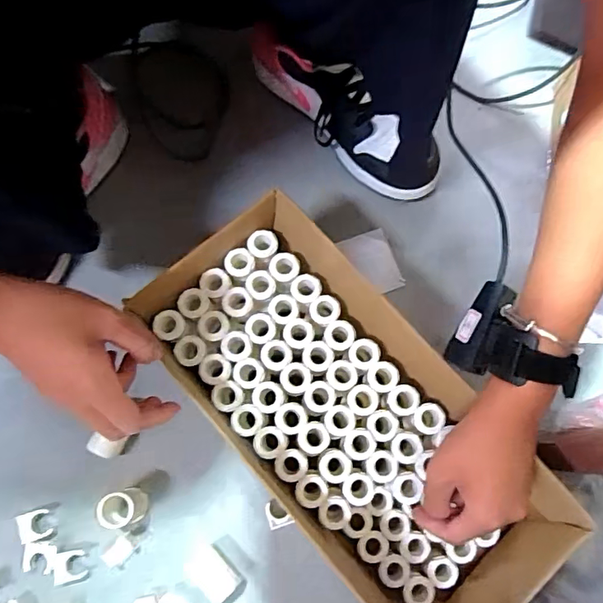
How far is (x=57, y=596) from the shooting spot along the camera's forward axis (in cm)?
44.2

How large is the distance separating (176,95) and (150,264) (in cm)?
18.3

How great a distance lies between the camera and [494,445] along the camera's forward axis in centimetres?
33.0

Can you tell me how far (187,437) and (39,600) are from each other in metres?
0.19

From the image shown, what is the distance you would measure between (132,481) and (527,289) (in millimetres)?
386

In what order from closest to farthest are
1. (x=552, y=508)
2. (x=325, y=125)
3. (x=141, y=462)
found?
(x=552, y=508)
(x=141, y=462)
(x=325, y=125)

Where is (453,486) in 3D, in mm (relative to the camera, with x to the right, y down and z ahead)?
(111, 135, 348)

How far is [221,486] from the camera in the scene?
0.47m

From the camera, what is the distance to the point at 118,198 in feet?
1.83

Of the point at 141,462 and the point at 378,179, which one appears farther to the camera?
the point at 378,179

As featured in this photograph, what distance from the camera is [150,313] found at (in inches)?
16.95

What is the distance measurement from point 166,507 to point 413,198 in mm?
400

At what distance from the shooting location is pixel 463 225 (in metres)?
0.55

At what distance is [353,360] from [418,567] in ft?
0.62

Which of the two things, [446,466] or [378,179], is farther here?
[378,179]

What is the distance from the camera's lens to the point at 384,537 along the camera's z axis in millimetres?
422

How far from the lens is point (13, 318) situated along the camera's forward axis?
0.30 metres

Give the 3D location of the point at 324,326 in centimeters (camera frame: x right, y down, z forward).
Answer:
(2.2, 2.3, 44.0)

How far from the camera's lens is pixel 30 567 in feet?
1.45

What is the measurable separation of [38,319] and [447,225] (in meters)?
0.41

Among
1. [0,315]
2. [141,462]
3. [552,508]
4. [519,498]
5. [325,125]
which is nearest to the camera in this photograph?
[0,315]

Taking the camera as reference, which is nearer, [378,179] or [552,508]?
[552,508]

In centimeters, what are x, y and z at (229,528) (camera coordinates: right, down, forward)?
(-6.6, 21.4, 45.7)
